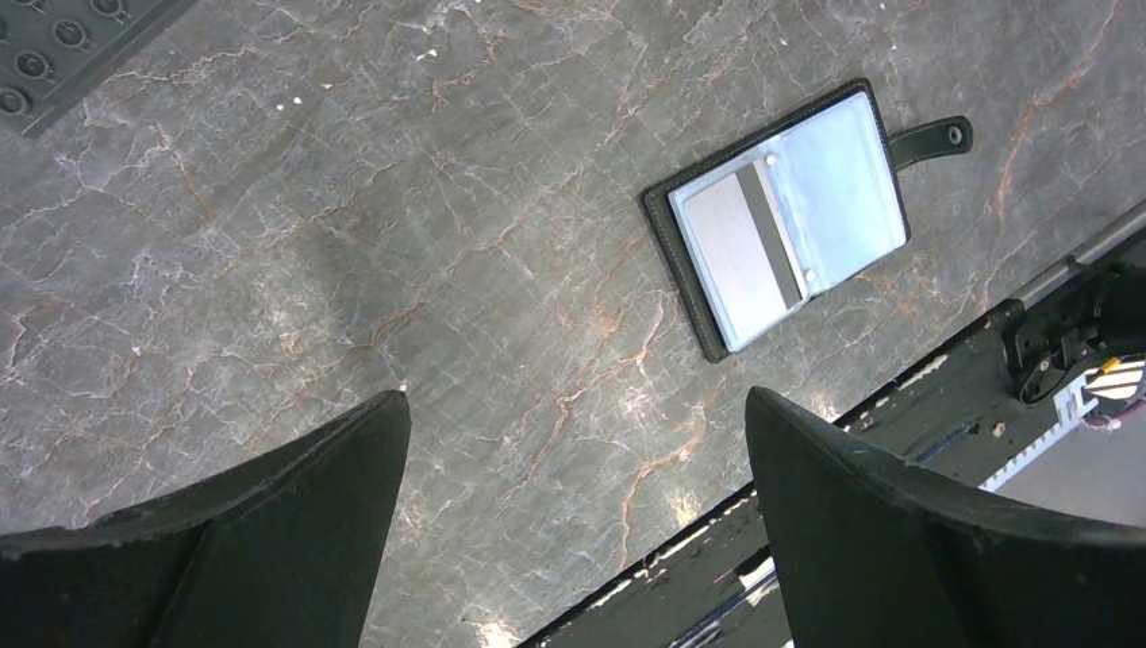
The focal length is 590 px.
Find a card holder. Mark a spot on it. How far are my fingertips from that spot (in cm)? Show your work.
Where the fingertips would meet: at (574, 399), depth ≈ 14.9 cm
Card holder: at (777, 216), depth ≈ 32.0 cm
Forward = object depth - fingertip depth = 32.0 - 14.9 = 17.1 cm
Right of the fingertips ≈ 10.9 cm
Down from the fingertips ≈ -7.9 cm
Straight-line distance = √(forward² + right² + down²) = √(17.1² + 10.9² + (-7.9)²) = 21.8 cm
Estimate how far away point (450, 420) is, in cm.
28.7
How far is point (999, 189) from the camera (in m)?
0.389
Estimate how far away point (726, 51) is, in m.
0.304
